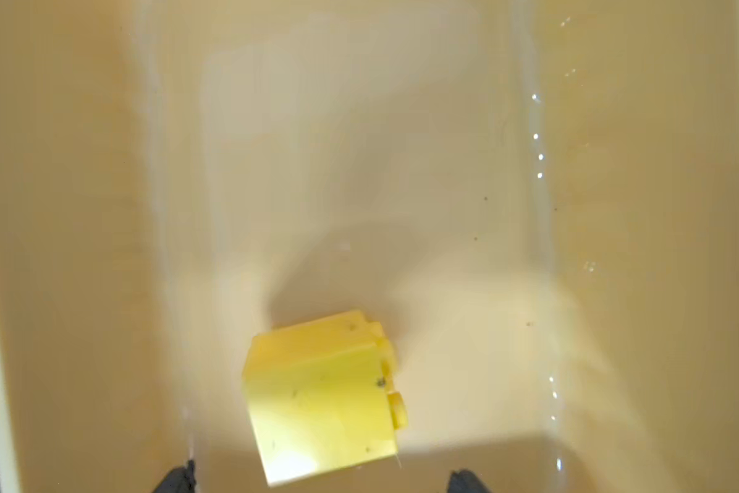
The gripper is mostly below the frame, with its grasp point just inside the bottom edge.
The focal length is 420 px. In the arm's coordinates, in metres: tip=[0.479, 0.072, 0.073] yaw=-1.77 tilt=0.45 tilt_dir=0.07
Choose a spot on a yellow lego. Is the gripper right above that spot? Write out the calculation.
Yellow lego: pixel (327, 412)
Spot straight below the gripper: (328, 438)
Offset right in the image ~ 0.000 m
Offset up in the image ~ 0.007 m
Image right, in the arm's axes = (cos(yaw), sin(yaw)) = (cos(-1.77), sin(-1.77)) = (-0.198, -0.980)
Image up, in the arm's axes = (-sin(yaw), cos(yaw)) = (0.980, -0.198)
Move = offset right * image right + offset up * image up = 0.000 * (-0.198, -0.980) + 0.007 * (0.980, -0.198) = (0.007, -0.001) m
New position = tip + move = (0.479, 0.072) + (0.007, -0.001) = (0.486, 0.071) m
Length of the move = sqrt(0.007**2 + (-0.001)**2) = 0.007 m
Lined up (within 0.02 m)? 0.007 < 0.02, so yes
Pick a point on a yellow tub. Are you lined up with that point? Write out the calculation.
Yellow tub: pixel (418, 101)
Spot straight below the gripper: (328, 438)
Offset right in the image ~ 0.026 m
Offset up in the image ~ 0.096 m
Image right, in the arm's axes = (cos(yaw), sin(yaw)) = (cos(-1.77), sin(-1.77)) = (-0.198, -0.980)
Image up, in the arm's axes = (-sin(yaw), cos(yaw)) = (0.980, -0.198)
Move = offset right * image right + offset up * image up = 0.026 * (-0.198, -0.980) + 0.096 * (0.980, -0.198) = (0.089, -0.044) m
New position = tip + move = (0.479, 0.072) + (0.089, -0.044) = (0.568, 0.028) m
Length of the move = sqrt(0.089**2 + (-0.044)**2) = 0.099 m
Lined up (within 0.02 m)? 0.099 >= 0.02, so no
